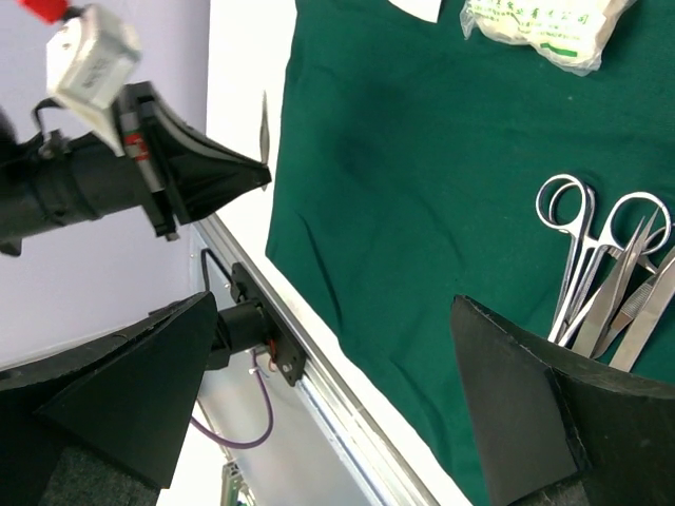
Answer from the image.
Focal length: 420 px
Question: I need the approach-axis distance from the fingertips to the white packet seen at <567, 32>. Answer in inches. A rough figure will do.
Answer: ~5 inches

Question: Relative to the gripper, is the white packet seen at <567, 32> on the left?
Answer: No

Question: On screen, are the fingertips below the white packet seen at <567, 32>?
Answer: Yes

